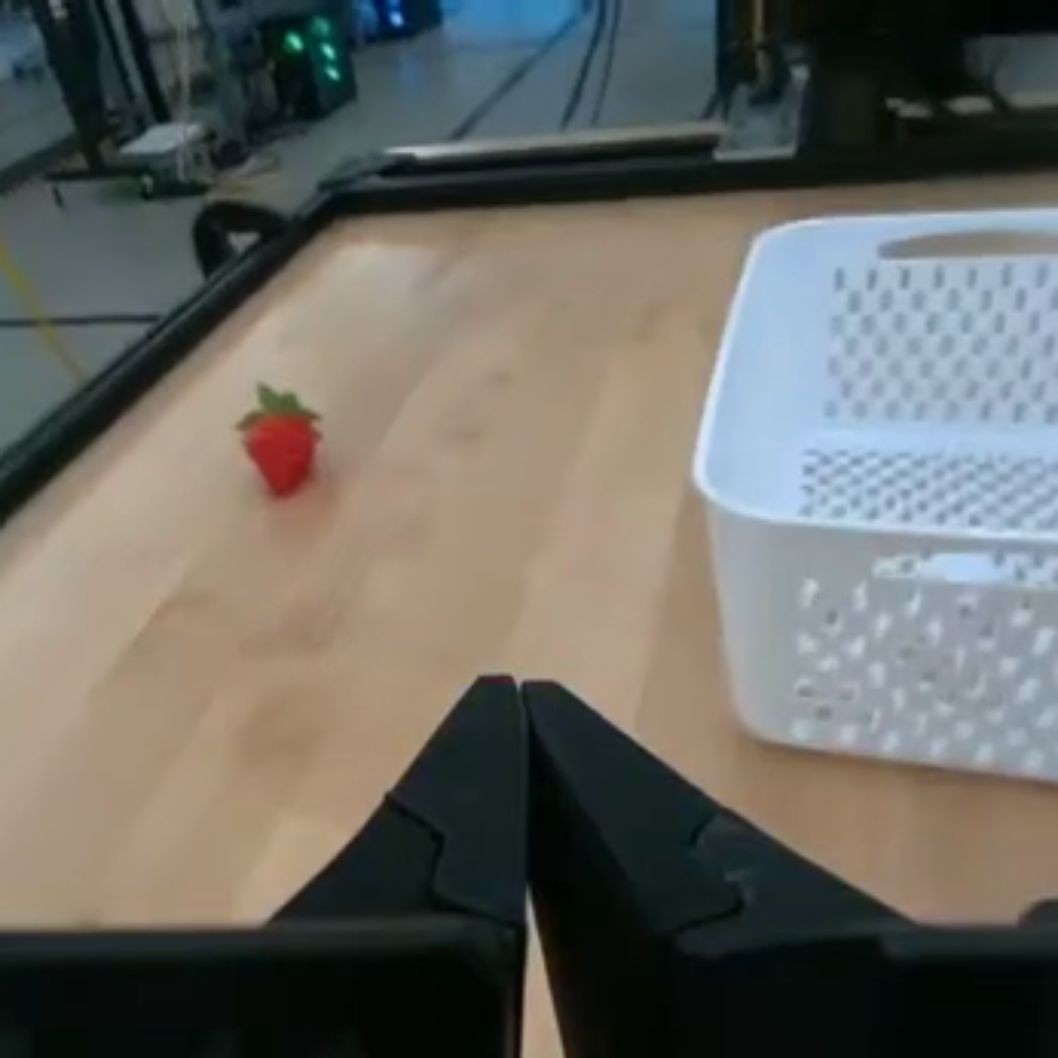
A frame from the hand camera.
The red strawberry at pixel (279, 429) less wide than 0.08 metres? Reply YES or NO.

YES

